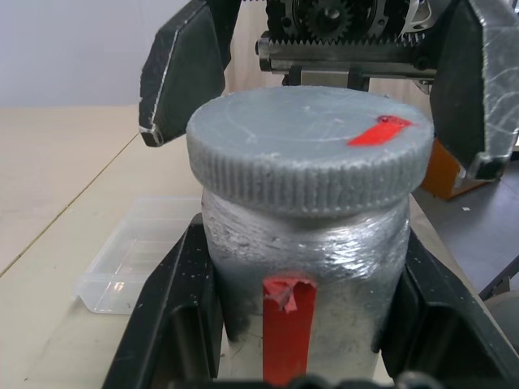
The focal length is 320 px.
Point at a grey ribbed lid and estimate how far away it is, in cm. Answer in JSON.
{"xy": [302, 131], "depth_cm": 5.8}
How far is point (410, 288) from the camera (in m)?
0.06
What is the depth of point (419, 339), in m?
0.06
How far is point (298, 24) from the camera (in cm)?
11.3
